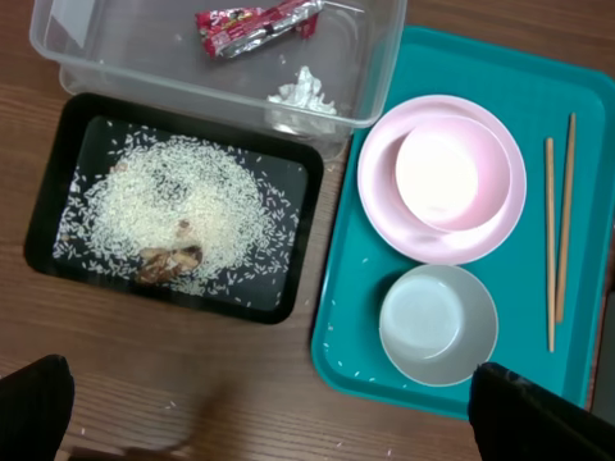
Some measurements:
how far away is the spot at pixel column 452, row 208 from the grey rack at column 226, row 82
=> can't see any grey rack
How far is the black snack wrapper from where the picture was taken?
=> no black snack wrapper visible
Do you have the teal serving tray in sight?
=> yes
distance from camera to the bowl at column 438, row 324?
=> 18.2 in
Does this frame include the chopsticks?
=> yes
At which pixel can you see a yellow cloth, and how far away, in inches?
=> no yellow cloth visible
